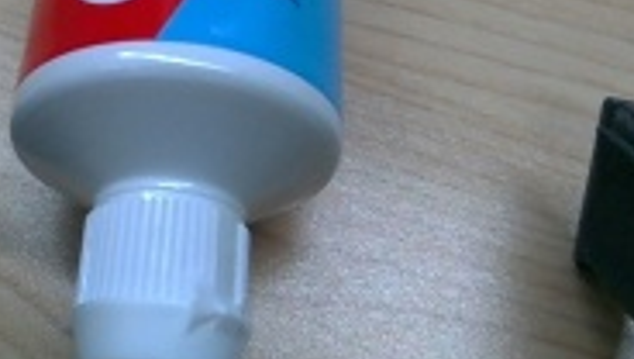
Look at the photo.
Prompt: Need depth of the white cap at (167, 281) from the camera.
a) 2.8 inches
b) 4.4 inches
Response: a)

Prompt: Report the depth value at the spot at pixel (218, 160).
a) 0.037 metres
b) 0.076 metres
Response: b)

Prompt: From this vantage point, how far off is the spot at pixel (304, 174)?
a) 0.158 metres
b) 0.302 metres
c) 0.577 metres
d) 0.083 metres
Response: d)

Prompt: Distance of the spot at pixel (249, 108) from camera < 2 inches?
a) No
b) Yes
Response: a)

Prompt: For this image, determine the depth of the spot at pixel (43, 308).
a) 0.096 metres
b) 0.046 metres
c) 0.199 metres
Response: a)

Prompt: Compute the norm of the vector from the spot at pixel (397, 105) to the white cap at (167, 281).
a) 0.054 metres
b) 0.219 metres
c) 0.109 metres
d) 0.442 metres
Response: a)

